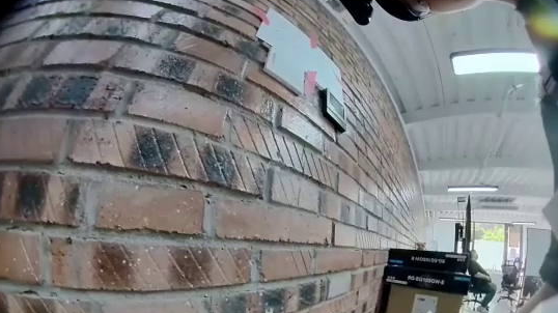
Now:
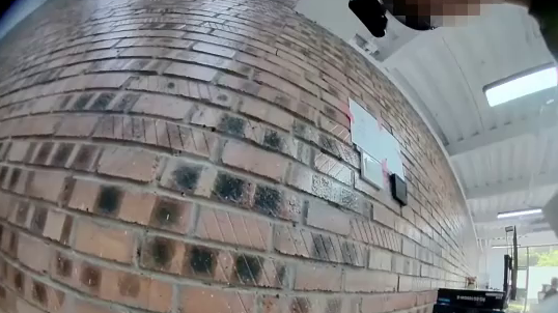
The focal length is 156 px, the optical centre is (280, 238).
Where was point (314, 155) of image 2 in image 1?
[179, 37]
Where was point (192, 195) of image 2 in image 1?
out of view
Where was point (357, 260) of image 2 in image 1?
[242, 182]
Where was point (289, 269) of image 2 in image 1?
[86, 189]
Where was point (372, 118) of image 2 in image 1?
[303, 34]
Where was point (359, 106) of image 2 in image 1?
[285, 19]
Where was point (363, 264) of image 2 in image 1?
[258, 192]
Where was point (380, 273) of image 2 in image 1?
[296, 212]
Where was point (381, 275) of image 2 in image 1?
[298, 216]
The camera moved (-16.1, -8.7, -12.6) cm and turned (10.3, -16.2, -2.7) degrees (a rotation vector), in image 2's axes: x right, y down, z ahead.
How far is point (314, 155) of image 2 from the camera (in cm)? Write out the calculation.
Same point in image 1: (179, 37)
Lens distortion: too large to triangulate
Estimated depth ≈ 30.5 cm
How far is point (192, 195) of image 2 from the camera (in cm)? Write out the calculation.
Same point in image 1: out of view, so can't triangulate
Estimated depth ≈ 20.9 cm
